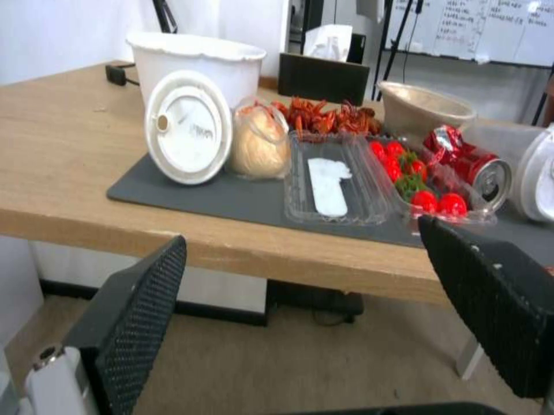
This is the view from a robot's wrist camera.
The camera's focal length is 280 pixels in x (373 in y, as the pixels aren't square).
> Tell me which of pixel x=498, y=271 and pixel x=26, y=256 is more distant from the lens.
pixel x=26, y=256
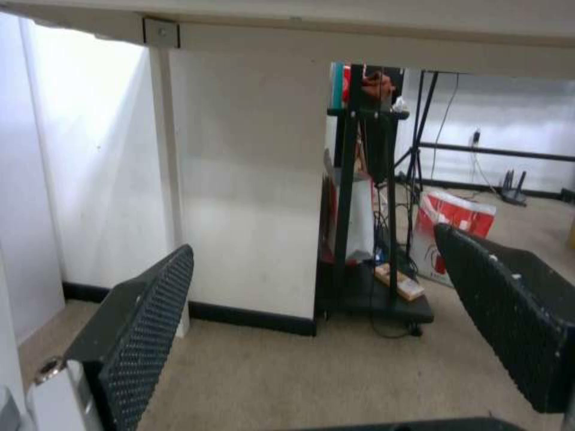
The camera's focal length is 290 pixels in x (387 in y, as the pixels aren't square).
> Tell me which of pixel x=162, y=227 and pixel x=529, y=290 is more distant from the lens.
pixel x=162, y=227
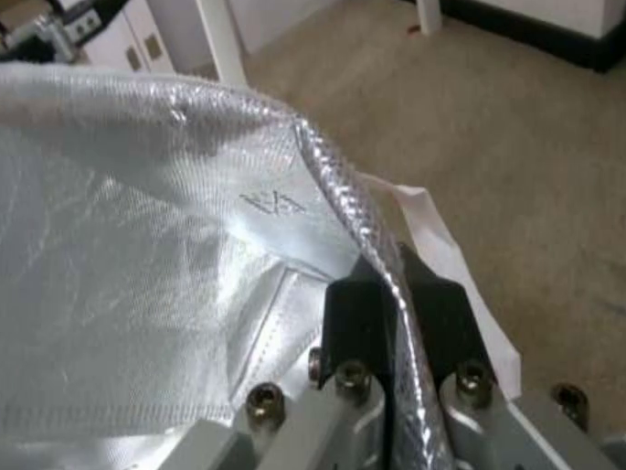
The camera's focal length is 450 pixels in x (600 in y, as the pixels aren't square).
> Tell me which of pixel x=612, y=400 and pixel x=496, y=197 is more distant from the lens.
pixel x=496, y=197
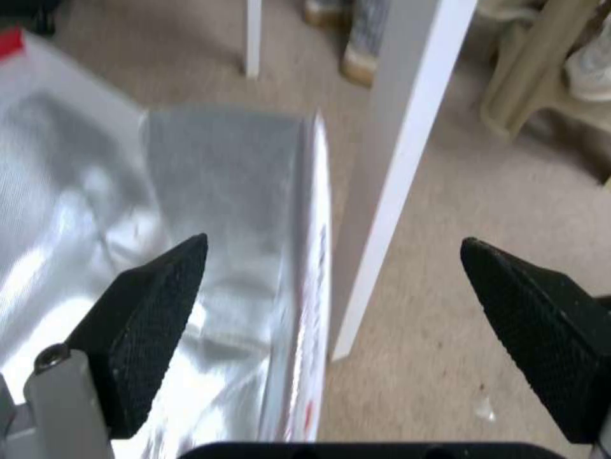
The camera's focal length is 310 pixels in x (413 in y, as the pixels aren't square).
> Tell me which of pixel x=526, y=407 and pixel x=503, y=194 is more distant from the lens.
pixel x=503, y=194
